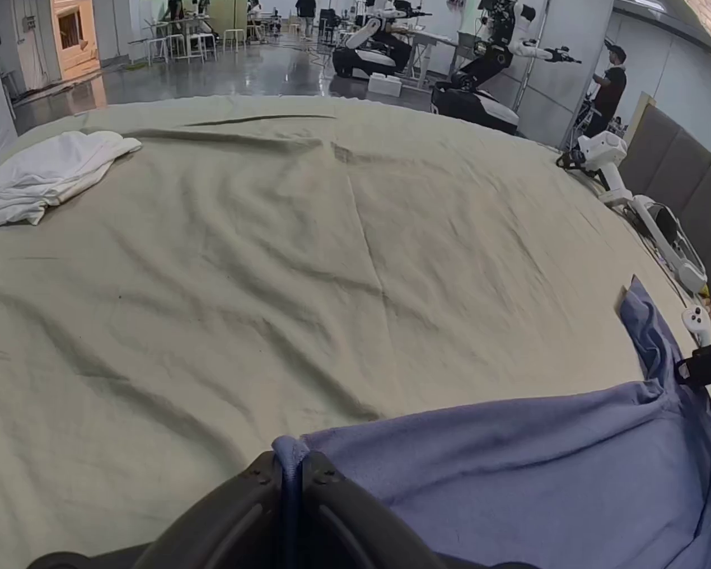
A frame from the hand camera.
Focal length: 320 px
Query: Identify whichever of the spot at (x=456, y=130) and the spot at (x=305, y=429) lies farther from the camera.
Result: It would be the spot at (x=456, y=130).
Query: How much distance separates the camera from the spot at (x=225, y=443) in inches?
Result: 5.9 inches or so.
Query: In three-dimensional space, how far apart are the spot at (x=392, y=397) and the spot at (x=38, y=451) in inches?
Result: Around 9.3 inches, point to point.
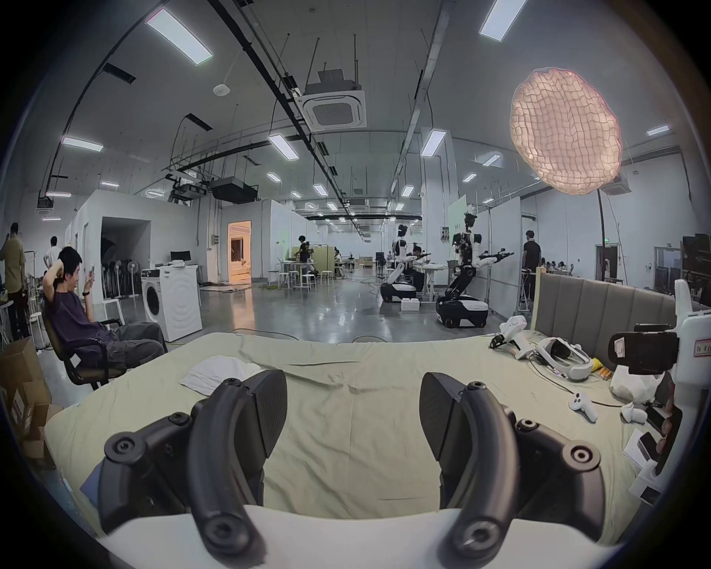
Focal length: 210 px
Query: Identify whichever of the spot at (x=421, y=179) and the spot at (x=381, y=207) lies farther from the camera.
Result: It would be the spot at (x=381, y=207).
Query: How much distance separates the camera from the spot at (x=274, y=196) in inches?
Result: 274.7 inches or so.
Query: In three-dimensional space, how far apart are the spot at (x=274, y=196) and the spot at (x=421, y=179) in inches?
Result: Around 204.2 inches, point to point.
